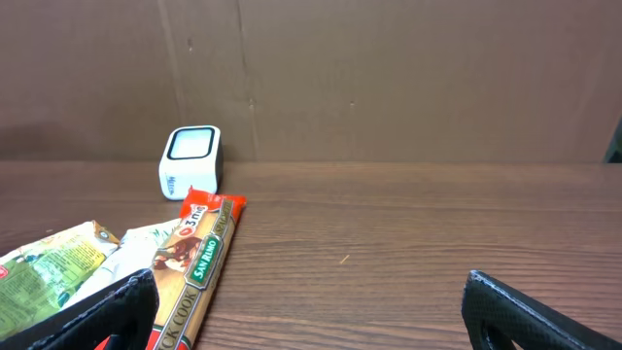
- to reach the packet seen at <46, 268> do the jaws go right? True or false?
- false
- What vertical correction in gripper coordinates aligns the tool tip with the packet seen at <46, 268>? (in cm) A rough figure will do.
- Down by 12 centimeters.
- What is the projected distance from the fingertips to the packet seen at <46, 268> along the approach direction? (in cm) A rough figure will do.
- 15 centimeters.
